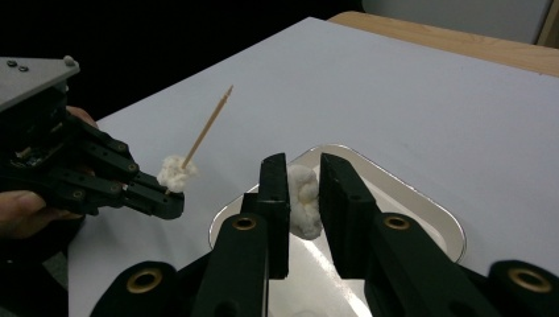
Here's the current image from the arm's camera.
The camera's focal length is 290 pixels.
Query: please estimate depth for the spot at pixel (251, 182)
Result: ~29.2 centimeters
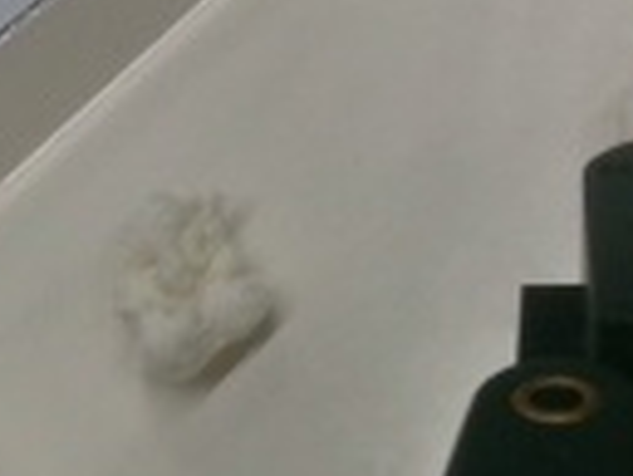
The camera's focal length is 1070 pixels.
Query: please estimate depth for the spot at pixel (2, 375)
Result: ~17.8 centimeters
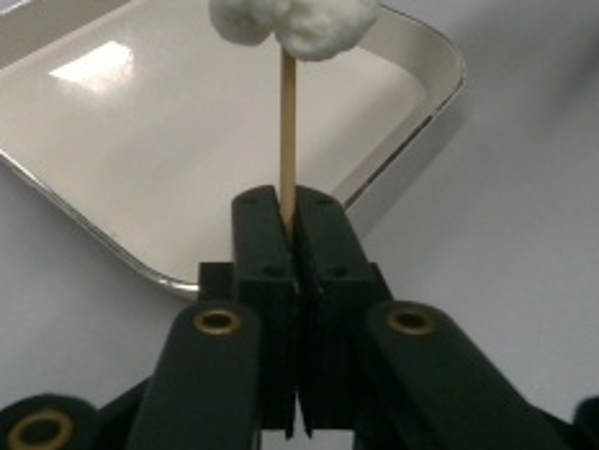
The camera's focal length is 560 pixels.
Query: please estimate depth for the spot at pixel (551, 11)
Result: ~27.5 centimeters
